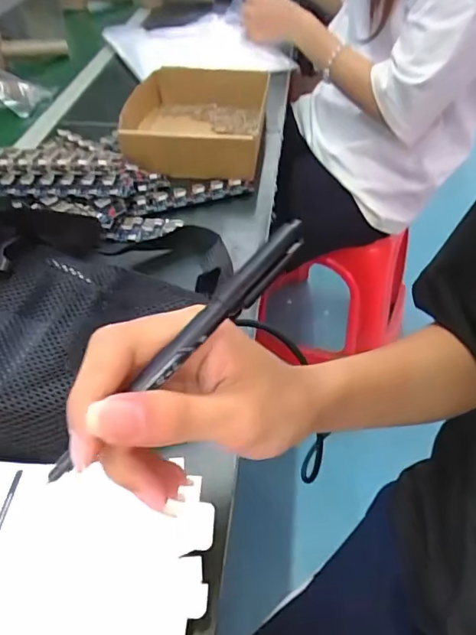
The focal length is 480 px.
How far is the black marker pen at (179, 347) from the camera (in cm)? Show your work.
Edges: (49, 483), (301, 231)
Actual span across the line of sight ≈ 13.9 cm
Span in pixels = √((301 − 49)² + (483 − 231)²) = 356 px
Depth = focal length × actual span ÷ span in pixels = 480 × 13.9 ÷ 356 = 18.7 cm
